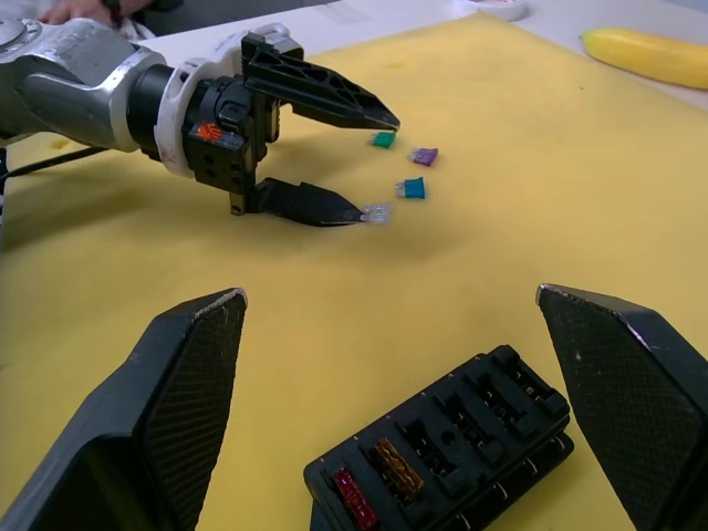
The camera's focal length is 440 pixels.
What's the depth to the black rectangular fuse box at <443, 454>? About 142 millimeters
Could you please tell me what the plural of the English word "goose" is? Geese
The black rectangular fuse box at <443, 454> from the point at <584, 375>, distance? About 72 millimeters
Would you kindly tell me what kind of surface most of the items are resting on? Most of the items are on a plain yellow covering spread over a table.
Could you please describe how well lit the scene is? The scene is fairly evenly and brightly lit, with only soft shadows.
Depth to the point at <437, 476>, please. About 135 millimeters
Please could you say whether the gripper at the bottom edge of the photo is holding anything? No, its two black fingers are open and don't appear to be holding anything.
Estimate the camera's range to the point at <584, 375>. About 85 millimeters
